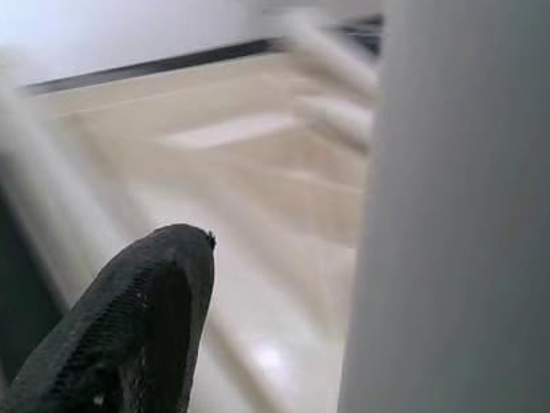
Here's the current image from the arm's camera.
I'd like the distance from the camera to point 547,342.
4.3 centimetres

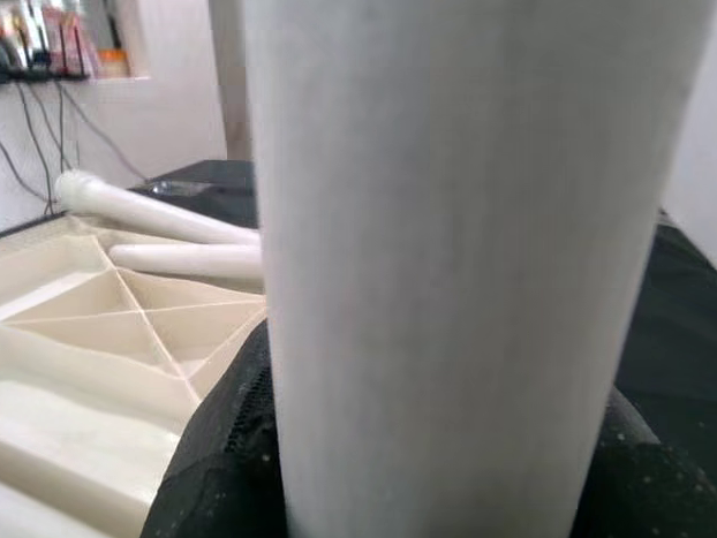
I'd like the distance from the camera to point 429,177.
4.3 centimetres

